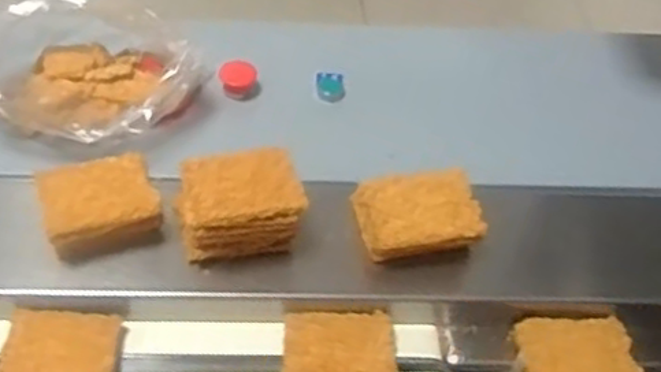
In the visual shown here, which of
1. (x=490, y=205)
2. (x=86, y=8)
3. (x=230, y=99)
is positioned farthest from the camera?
(x=490, y=205)

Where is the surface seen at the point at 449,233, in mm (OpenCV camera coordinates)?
(96, 38, 697)

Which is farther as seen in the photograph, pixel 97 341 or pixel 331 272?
pixel 331 272

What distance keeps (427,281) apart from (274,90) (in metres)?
0.28

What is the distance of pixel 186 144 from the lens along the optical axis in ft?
2.82

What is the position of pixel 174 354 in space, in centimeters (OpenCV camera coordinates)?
(-12.9, 13.9, 69.9)

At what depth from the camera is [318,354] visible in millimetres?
678

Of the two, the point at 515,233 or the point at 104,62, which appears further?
the point at 515,233

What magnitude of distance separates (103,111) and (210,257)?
217 millimetres

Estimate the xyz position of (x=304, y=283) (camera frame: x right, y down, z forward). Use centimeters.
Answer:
(-2.3, 8.4, 73.6)

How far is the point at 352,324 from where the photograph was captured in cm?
69.3

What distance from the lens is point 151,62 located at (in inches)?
33.63

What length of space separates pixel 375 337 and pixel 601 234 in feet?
1.69

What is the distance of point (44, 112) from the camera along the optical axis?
796 mm

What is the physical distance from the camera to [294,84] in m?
0.92

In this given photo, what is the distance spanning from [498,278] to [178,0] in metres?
1.48

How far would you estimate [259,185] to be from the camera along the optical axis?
66.6 cm

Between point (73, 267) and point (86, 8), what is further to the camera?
point (86, 8)

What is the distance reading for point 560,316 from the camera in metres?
0.74

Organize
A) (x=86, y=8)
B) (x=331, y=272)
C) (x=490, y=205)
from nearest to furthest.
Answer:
(x=331, y=272) < (x=86, y=8) < (x=490, y=205)

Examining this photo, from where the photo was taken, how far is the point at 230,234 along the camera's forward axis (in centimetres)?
66.6

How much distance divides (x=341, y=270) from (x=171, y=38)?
0.929 ft

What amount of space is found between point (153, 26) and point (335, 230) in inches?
11.12
